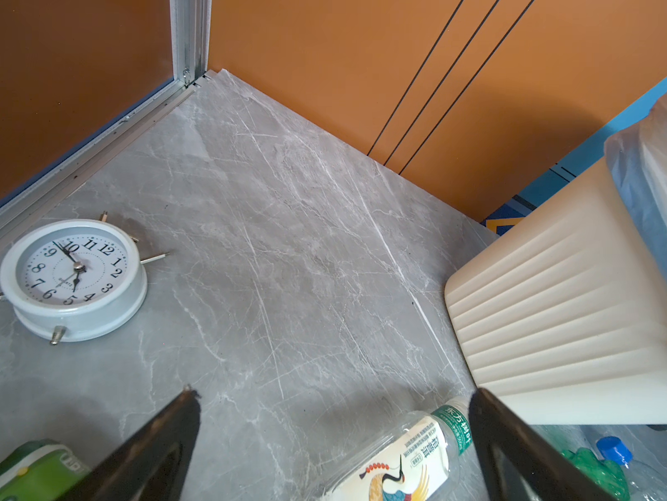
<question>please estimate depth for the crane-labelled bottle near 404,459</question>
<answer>About 23.0 cm</answer>
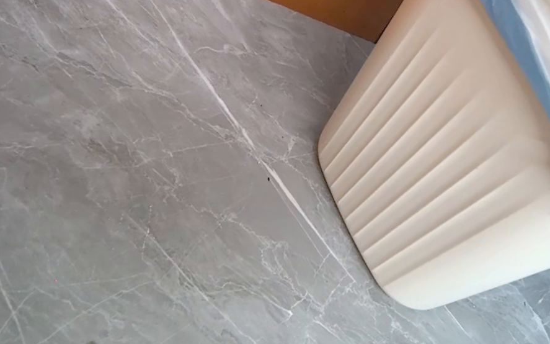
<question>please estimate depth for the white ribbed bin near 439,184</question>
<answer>About 28.6 cm</answer>
